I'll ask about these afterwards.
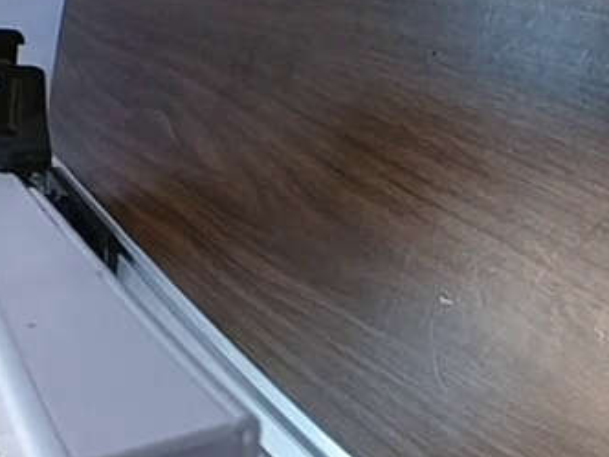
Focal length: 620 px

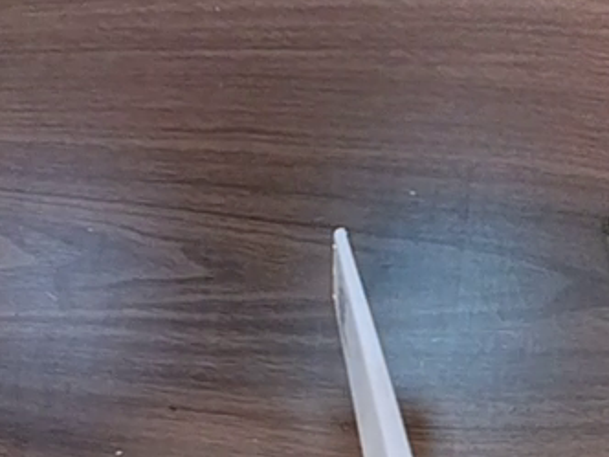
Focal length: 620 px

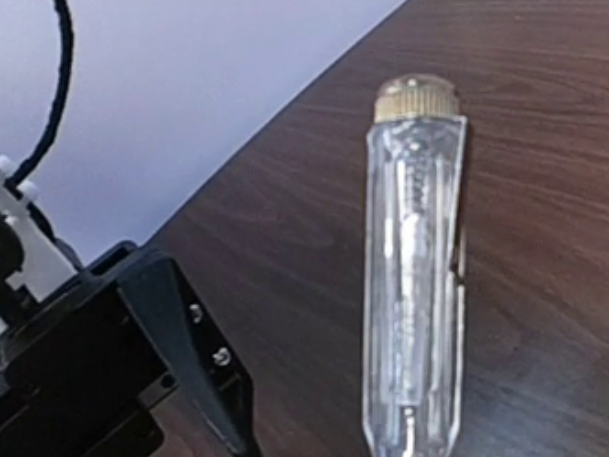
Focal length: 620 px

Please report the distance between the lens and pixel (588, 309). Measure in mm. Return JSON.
{"value_mm": 297}
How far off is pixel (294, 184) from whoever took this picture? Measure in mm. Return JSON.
{"value_mm": 553}
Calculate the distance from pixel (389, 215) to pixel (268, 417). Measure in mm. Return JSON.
{"value_mm": 313}
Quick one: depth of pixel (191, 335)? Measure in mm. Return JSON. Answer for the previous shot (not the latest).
{"value_mm": 240}
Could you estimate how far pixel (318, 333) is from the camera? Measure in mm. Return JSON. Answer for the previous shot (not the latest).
{"value_mm": 232}
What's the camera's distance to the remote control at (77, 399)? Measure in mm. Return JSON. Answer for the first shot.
{"value_mm": 63}
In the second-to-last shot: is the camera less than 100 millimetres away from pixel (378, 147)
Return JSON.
{"value": false}
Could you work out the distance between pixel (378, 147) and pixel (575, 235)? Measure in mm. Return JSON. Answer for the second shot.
{"value_mm": 85}
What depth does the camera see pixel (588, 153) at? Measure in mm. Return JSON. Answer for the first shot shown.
{"value_mm": 172}
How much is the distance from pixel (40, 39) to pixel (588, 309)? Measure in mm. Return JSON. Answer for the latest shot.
{"value_mm": 555}
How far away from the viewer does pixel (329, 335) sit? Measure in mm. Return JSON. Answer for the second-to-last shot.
{"value_mm": 231}
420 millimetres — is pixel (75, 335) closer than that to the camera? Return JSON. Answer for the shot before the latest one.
{"value": true}
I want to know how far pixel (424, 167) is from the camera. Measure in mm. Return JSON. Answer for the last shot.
{"value_mm": 85}
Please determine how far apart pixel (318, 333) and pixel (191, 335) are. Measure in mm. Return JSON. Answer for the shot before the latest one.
{"value_mm": 50}
